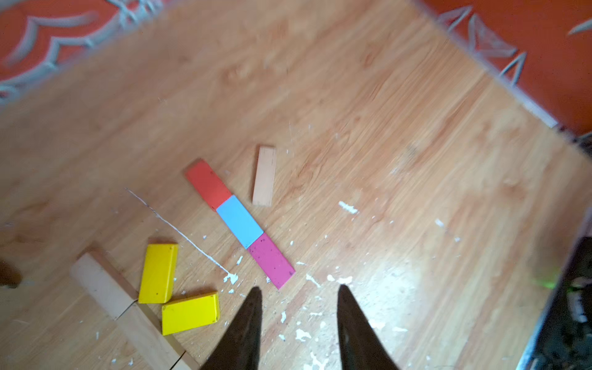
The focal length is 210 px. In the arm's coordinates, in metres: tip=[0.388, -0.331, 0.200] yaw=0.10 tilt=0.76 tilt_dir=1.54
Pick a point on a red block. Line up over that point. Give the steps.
Red block: at (200, 174)
Spot straight below the gripper: (282, 263)
Offset right in the picture ≈ -0.109 m
Offset up in the picture ≈ 0.103 m
Picture right, in the arm's axes = (cos(yaw), sin(yaw)) = (cos(0.10), sin(0.10)) = (0.995, 0.100)
Picture up, in the arm's axes = (-sin(yaw), cos(yaw)) = (-0.100, 0.995)
Move = offset right × picture right + offset up × picture up = -0.109 × (0.995, 0.100) + 0.103 × (-0.100, 0.995) = (-0.119, 0.092) m
New position = tip + move = (0.388, -0.331) + (-0.119, 0.092) = (0.269, -0.239) m
Length of the move = √((-0.119)² + 0.092²) = 0.150 m
Lined up before moving (within 0.02 m)? 0.150 ≥ 0.02, so no
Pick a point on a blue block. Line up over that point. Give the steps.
Blue block: at (233, 212)
Spot straight below the gripper: (282, 263)
Offset right in the picture ≈ -0.064 m
Offset up in the picture ≈ 0.057 m
Picture right, in the arm's axes = (cos(yaw), sin(yaw)) = (cos(0.10), sin(0.10)) = (0.995, 0.100)
Picture up, in the arm's axes = (-sin(yaw), cos(yaw)) = (-0.100, 0.995)
Move = offset right × picture right + offset up × picture up = -0.064 × (0.995, 0.100) + 0.057 × (-0.100, 0.995) = (-0.069, 0.050) m
New position = tip + move = (0.388, -0.331) + (-0.069, 0.050) = (0.319, -0.281) m
Length of the move = √((-0.069)² + 0.050²) = 0.085 m
Lined up before moving (within 0.02 m)? 0.085 ≥ 0.02, so no
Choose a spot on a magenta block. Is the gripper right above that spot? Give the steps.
Magenta block: at (264, 251)
Spot straight below the gripper: (282, 263)
Offset right in the picture ≈ -0.024 m
Offset up in the picture ≈ 0.013 m
Picture right, in the arm's axes = (cos(yaw), sin(yaw)) = (cos(0.10), sin(0.10)) = (0.995, 0.100)
Picture up, in the arm's axes = (-sin(yaw), cos(yaw)) = (-0.100, 0.995)
Move = offset right × picture right + offset up × picture up = -0.024 × (0.995, 0.100) + 0.013 × (-0.100, 0.995) = (-0.025, 0.011) m
New position = tip + move = (0.388, -0.331) + (-0.025, 0.011) = (0.363, -0.320) m
Length of the move = √((-0.025)² + 0.011²) = 0.027 m
Lined up (within 0.02 m)? 0.027 ≥ 0.02, so no
